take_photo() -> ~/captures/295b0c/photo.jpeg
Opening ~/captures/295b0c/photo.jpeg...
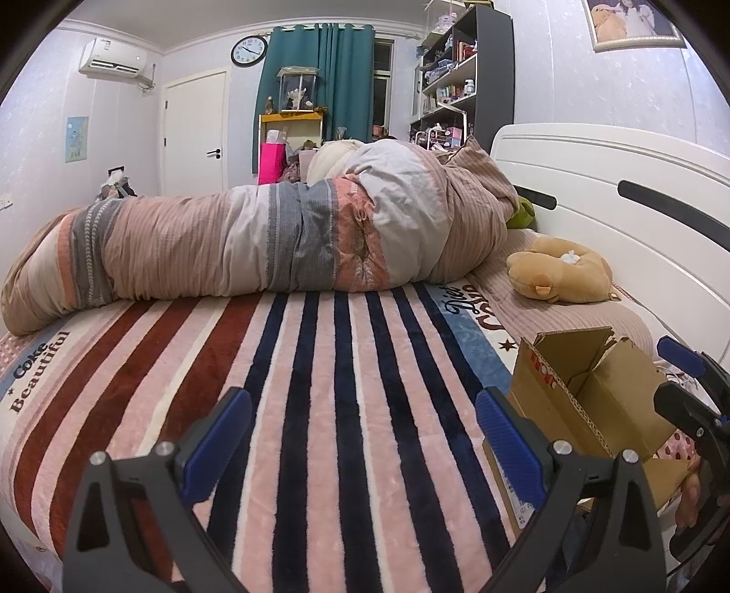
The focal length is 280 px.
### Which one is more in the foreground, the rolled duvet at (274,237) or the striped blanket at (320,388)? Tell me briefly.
The striped blanket, by the look of it.

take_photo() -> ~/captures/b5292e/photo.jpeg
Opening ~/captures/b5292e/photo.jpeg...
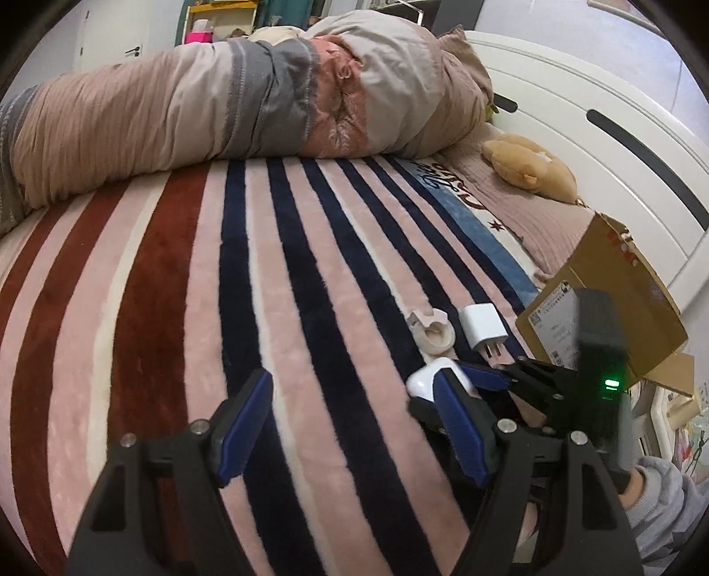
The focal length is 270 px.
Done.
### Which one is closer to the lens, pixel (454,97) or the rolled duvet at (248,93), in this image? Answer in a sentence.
The rolled duvet at (248,93) is closer.

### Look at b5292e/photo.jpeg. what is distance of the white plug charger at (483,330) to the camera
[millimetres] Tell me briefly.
252 mm.

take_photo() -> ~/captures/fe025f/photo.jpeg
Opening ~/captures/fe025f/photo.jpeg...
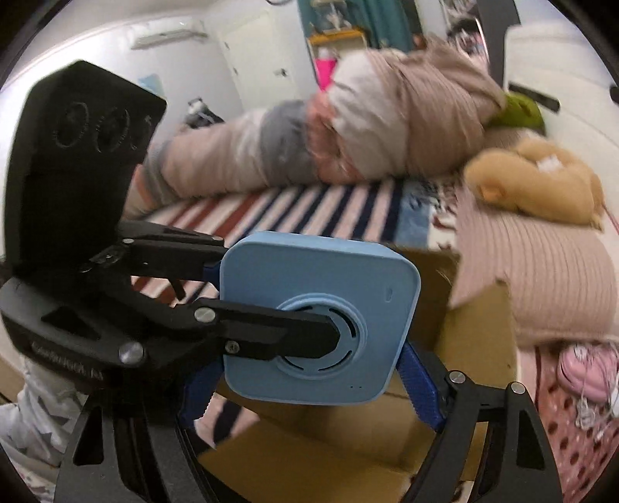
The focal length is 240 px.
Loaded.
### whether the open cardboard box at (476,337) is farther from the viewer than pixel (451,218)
no

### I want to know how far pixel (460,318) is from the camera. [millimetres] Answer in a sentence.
I'd estimate 171 mm.

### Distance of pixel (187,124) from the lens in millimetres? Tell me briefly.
Close to 2048 mm.

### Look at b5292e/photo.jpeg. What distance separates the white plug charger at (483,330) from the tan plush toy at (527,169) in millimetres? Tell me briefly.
Looks like 417 mm.

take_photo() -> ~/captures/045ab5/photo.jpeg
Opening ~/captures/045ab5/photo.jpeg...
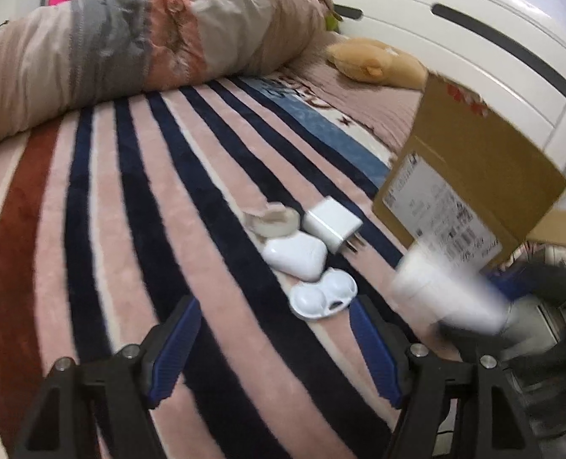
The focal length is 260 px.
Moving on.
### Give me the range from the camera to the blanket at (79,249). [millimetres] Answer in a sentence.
Its depth is about 177 mm.

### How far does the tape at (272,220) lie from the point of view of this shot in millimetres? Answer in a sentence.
The depth is 229 mm.

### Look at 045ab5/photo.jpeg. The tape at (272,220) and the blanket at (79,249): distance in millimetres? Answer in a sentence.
I'd say 181 mm.

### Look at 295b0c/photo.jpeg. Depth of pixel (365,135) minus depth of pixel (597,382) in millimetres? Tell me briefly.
Roughly 2215 mm.

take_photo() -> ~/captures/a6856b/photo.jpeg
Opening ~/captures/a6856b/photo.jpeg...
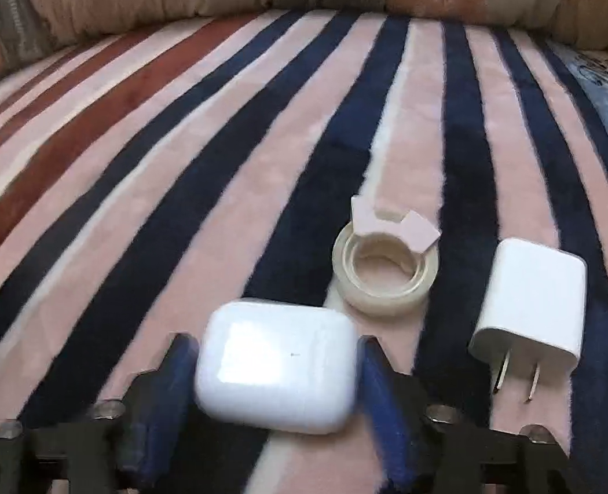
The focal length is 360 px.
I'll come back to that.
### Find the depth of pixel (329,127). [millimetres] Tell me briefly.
Roughly 216 mm from the viewpoint.

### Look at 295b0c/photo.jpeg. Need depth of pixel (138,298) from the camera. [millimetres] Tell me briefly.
About 535 mm from the camera.

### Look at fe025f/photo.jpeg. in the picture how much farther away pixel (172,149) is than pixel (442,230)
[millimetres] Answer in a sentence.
My estimate is 268 mm.

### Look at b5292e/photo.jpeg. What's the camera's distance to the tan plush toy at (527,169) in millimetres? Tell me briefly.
Roughly 429 mm.

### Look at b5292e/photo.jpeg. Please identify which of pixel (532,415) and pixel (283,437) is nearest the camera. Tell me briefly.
Pixel (283,437), I think.

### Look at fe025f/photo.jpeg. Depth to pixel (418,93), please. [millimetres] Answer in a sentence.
It's roughly 385 mm from the lens.

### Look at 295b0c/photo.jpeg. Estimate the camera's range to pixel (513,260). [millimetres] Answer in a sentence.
That's 587 mm.

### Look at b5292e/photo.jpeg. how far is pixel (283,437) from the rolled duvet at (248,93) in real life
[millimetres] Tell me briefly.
About 463 mm apart.

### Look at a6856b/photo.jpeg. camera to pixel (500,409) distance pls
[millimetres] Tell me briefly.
Roughly 104 mm.

